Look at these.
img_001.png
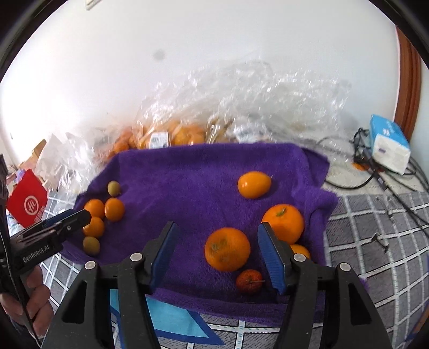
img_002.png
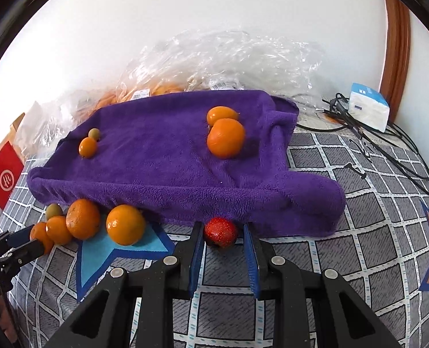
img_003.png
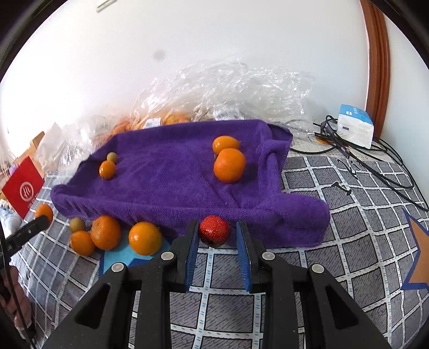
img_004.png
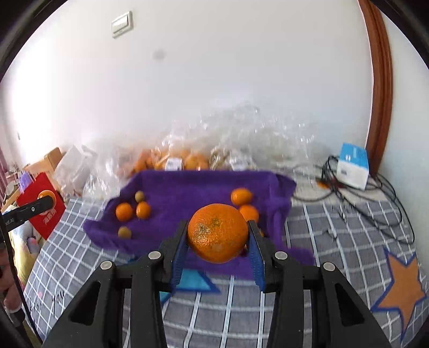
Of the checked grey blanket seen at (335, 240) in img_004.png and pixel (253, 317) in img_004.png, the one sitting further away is the checked grey blanket seen at (335, 240) in img_004.png.
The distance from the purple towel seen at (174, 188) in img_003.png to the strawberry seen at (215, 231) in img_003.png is 12 centimeters.
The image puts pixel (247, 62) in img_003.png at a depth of 33 centimeters.
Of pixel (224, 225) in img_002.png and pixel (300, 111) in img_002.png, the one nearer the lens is pixel (224, 225) in img_002.png.
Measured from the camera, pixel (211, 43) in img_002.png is 31 centimeters away.
